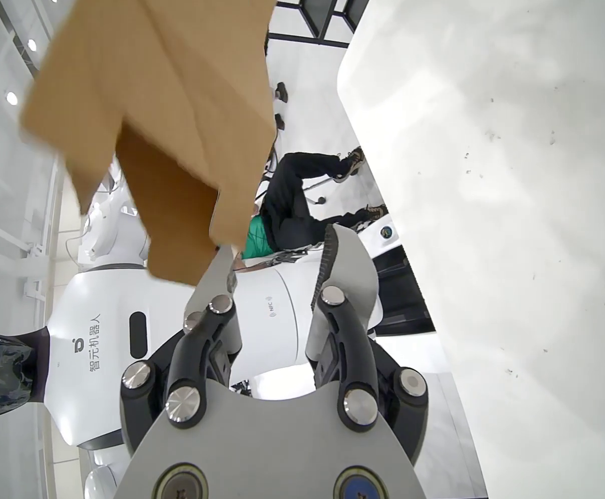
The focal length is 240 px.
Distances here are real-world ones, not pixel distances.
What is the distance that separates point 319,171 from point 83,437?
1.29 meters

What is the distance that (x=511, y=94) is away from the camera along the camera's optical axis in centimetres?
24.4

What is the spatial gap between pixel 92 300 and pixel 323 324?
41.9cm

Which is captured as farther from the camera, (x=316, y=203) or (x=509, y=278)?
(x=316, y=203)

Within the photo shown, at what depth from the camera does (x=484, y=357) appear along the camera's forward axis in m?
0.33

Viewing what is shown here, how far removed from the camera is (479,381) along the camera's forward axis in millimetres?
341

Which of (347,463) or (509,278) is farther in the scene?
(509,278)

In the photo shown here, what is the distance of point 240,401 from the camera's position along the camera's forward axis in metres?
0.06

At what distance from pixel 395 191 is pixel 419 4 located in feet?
0.90

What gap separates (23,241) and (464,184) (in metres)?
4.90

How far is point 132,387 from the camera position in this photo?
0.07 metres

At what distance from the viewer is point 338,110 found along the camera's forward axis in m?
1.59

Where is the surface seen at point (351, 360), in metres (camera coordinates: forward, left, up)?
(0.072, -0.014, -0.032)

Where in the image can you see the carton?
[177,82]

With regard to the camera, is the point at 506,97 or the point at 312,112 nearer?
the point at 506,97

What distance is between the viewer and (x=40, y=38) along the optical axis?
2.75 meters

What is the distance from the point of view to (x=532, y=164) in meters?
0.24

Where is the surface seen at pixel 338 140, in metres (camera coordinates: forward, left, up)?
(1.648, -0.240, 0.771)
